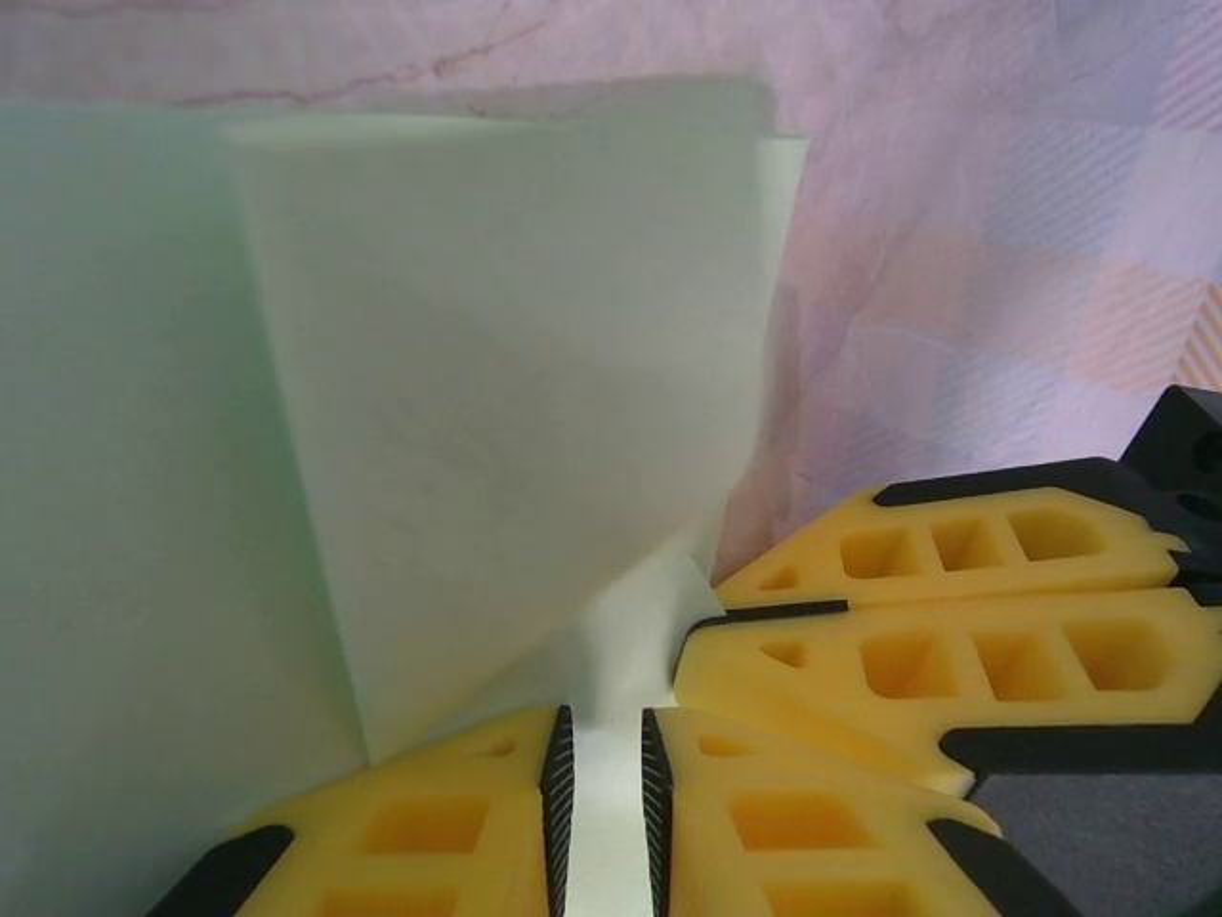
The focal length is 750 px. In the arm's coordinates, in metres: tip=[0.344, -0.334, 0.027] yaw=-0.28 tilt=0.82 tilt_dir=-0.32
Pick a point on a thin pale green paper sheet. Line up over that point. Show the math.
Thin pale green paper sheet: at (176, 692)
Spot straight below the gripper: (577, 723)
Gap right in the picture ≈ -0.040 m
Gap up in the picture ≈ 0.032 m
Picture right, in the arm's axes = (cos(yaw), sin(yaw)) = (cos(-0.28), sin(-0.28)) = (0.961, -0.276)
Picture up, in the arm's axes = (-sin(yaw), cos(yaw)) = (0.276, 0.961)
Move = gap right * picture right + gap up * picture up = -0.040 * (0.961, -0.276) + 0.032 * (0.276, 0.961) = (-0.030, 0.042) m
New position = tip + move = (0.344, -0.334) + (-0.030, 0.042) = (0.314, -0.292) m
Distance to move = sqrt((-0.030)^2 + 0.042^2) = 0.052 m
Lined up already (within 0.02 m)? 0.052 >= 0.02, so no
